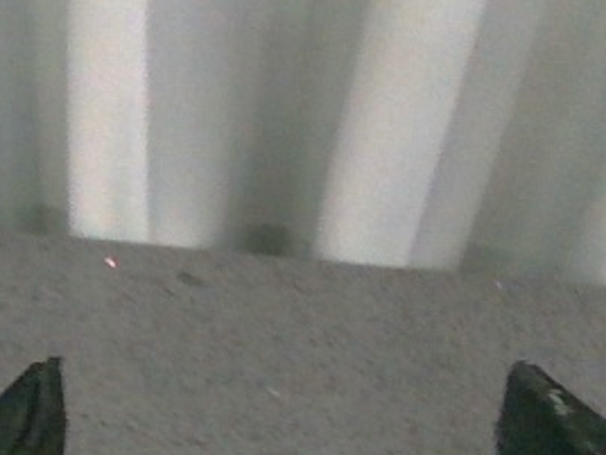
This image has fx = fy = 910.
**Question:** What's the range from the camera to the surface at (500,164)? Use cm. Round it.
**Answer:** 51 cm

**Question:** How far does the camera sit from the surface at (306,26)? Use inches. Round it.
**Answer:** 19 in

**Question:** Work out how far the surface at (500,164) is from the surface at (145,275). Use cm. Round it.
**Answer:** 21 cm

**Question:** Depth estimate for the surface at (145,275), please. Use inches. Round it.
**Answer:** 20 in

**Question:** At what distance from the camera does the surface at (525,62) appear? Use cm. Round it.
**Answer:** 47 cm

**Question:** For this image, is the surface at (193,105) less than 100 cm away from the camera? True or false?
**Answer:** True

